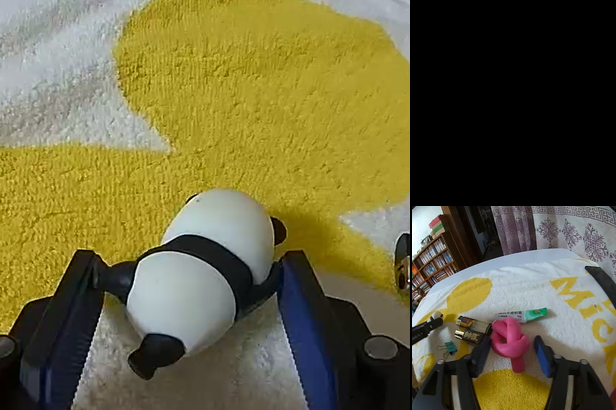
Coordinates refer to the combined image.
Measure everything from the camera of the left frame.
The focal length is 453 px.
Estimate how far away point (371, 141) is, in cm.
18.0
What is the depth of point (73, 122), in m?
0.166
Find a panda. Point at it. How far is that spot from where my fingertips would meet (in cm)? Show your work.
Where the fingertips would meet: pixel (189, 260), depth: about 13.1 cm
Panda: pixel (206, 278), depth: about 10.0 cm
Ahead = object depth - fingertip depth = 10.0 - 13.1 = -3.1 cm
Right of the fingertips: about 0.4 cm
Down from the fingertips: about -0.4 cm
Distance = sqrt(ahead^2 + right^2 + down^2) = sqrt((-3.1)^2 + 0.4^2 + (-0.4)^2) = 3.2 cm
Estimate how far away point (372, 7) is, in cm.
24.5
